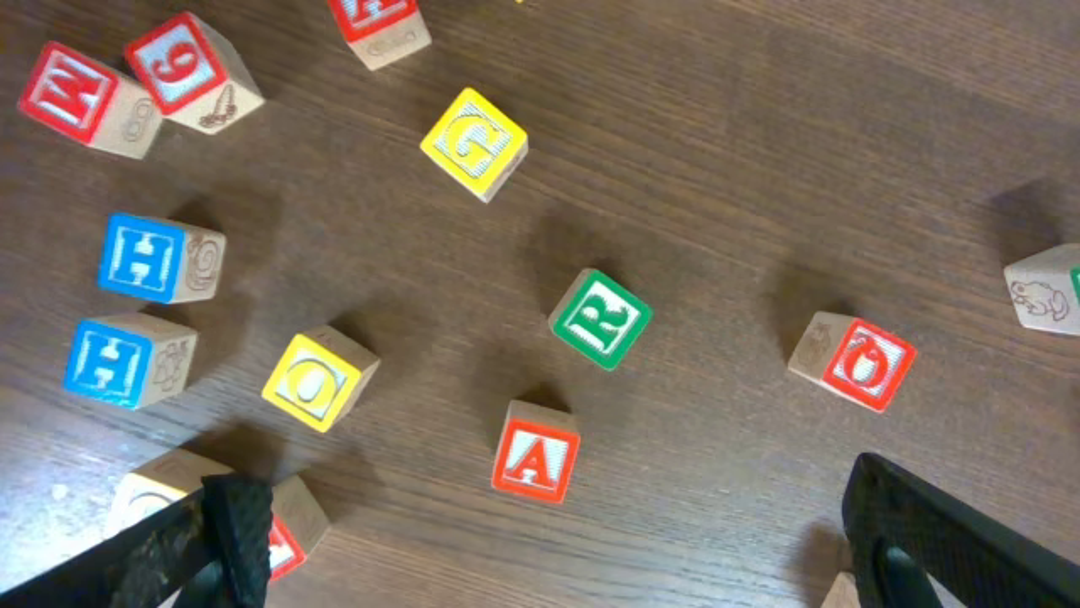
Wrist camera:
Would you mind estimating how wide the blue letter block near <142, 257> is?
3.0 centimetres
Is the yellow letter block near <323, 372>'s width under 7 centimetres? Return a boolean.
True
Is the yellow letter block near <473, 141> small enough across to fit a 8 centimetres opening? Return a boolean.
True
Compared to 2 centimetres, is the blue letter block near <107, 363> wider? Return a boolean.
True
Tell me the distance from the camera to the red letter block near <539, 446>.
22.1 centimetres
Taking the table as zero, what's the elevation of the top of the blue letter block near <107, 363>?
3.2 centimetres
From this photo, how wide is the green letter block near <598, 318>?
3.3 centimetres
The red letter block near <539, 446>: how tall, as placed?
3.1 centimetres
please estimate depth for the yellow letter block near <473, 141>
21.1 centimetres
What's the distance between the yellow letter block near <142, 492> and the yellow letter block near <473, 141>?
19.5 centimetres
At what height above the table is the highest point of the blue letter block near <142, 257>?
3.2 centimetres
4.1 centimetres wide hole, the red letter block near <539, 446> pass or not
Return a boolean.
True
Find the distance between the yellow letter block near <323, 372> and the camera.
21.8 centimetres
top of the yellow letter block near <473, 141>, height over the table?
3.3 centimetres
